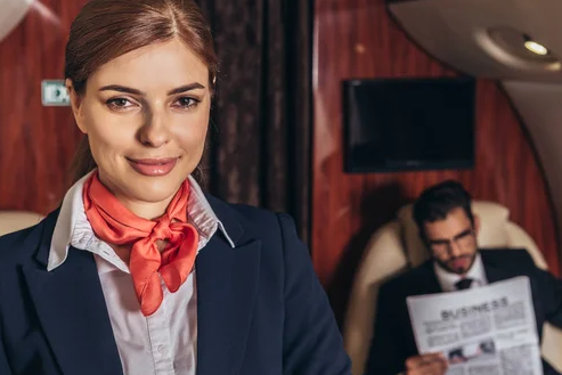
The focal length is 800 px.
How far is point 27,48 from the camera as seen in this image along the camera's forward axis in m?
2.81

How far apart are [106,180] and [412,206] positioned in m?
1.95

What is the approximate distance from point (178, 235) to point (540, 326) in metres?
2.02

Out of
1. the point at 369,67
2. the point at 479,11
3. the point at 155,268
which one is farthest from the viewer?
the point at 369,67

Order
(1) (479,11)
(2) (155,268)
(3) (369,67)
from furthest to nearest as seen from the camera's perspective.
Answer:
(3) (369,67) > (1) (479,11) > (2) (155,268)

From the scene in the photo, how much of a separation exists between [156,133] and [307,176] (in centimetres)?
213

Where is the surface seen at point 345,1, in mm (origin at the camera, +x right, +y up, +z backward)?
(253, 723, -3091)

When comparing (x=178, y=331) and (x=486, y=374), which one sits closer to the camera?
(x=178, y=331)

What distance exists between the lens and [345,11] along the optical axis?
3095 mm

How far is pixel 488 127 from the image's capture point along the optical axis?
3.39 meters

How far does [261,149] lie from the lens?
3165mm

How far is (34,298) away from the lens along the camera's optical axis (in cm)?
110

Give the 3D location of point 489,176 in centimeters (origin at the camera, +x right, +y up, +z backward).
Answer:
(90, 5, -342)

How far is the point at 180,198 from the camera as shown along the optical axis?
47.8 inches

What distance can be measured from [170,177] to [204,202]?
0.15 m

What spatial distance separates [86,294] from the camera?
1125 mm

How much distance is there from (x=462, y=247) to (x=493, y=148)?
82 cm

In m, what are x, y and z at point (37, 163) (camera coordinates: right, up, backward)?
(-0.88, 0.09, -2.89)

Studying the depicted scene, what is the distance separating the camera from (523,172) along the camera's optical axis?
345cm

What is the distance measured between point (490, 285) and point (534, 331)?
0.73ft

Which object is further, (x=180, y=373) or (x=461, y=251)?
(x=461, y=251)

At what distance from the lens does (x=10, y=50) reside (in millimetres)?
2801
